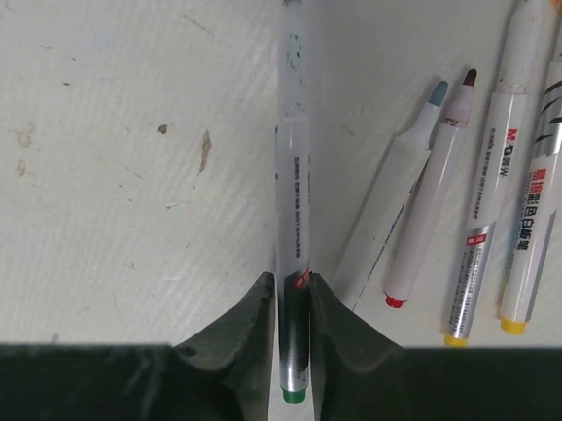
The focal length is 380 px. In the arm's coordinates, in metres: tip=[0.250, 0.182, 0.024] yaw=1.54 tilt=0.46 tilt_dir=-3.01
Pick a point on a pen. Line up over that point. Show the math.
Pen: pixel (509, 102)
Going straight down, the gripper lands at: (291, 280)
Offset right in the picture ≈ 0.067 m
Offset up in the picture ≈ 0.068 m
Picture right, in the arm's axes = (cos(yaw), sin(yaw)) = (cos(1.54), sin(1.54)) = (0.031, 1.000)
Picture up, in the arm's axes = (-sin(yaw), cos(yaw)) = (-1.000, 0.031)
Move = offset right × picture right + offset up × picture up = 0.067 × (0.031, 1.000) + 0.068 × (-1.000, 0.031) = (-0.066, 0.069) m
New position = tip + move = (0.250, 0.182) + (-0.066, 0.069) = (0.184, 0.251) m
Distance to move = √((-0.066)² + 0.069²) = 0.095 m
Lined up before moving (within 0.02 m)? 0.095 ≥ 0.02, so no
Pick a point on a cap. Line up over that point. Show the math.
Cap: pixel (514, 328)
Going straight down, the gripper lands at: (291, 280)
Offset right in the picture ≈ 0.089 m
Offset up in the picture ≈ -0.016 m
Picture right, in the arm's axes = (cos(yaw), sin(yaw)) = (cos(1.54), sin(1.54)) = (0.031, 1.000)
Picture up, in the arm's axes = (-sin(yaw), cos(yaw)) = (-1.000, 0.031)
Move = offset right × picture right + offset up × picture up = 0.089 × (0.031, 1.000) + (-0.016) × (-1.000, 0.031) = (0.019, 0.089) m
New position = tip + move = (0.250, 0.182) + (0.019, 0.089) = (0.269, 0.271) m
Distance to move = √(0.019² + 0.089²) = 0.091 m
Lined up before moving (within 0.02 m)? 0.091 ≥ 0.02, so no
